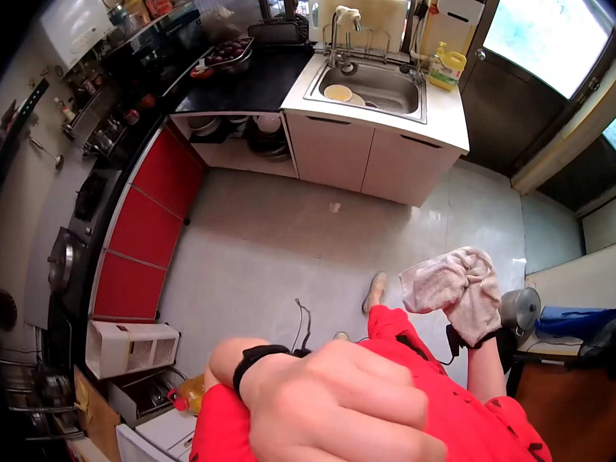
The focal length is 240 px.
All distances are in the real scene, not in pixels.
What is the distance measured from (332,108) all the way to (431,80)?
56.8 centimetres

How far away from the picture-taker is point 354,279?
1409 millimetres

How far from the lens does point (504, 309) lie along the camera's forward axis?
1.04 metres

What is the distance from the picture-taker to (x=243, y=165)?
58.68 inches

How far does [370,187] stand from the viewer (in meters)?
1.34

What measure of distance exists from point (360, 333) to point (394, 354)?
1041mm

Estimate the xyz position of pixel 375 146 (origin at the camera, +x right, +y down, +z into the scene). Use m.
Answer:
(0.305, -0.389, 1.010)

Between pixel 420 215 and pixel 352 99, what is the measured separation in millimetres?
874

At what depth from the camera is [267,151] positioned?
1389mm

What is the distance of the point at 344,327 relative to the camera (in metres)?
1.32

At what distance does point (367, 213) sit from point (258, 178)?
75.7 centimetres

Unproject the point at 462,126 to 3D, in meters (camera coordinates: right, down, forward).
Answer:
(0.655, -0.464, 0.789)

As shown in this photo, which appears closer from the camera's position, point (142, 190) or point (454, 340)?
point (454, 340)

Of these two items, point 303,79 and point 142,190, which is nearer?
point 303,79

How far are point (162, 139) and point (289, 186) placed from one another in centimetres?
88.1

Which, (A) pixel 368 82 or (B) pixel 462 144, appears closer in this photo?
(B) pixel 462 144

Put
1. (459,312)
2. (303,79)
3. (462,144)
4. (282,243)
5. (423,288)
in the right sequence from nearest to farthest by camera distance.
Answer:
(459,312), (423,288), (462,144), (303,79), (282,243)

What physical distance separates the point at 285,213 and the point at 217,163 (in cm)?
58.7

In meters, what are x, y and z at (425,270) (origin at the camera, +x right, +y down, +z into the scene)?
(0.262, 0.087, 0.479)

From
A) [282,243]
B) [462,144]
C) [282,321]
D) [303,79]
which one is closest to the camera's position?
[462,144]

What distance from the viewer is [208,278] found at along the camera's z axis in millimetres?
1583

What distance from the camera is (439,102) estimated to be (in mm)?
849

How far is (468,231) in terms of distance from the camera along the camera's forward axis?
1425 mm
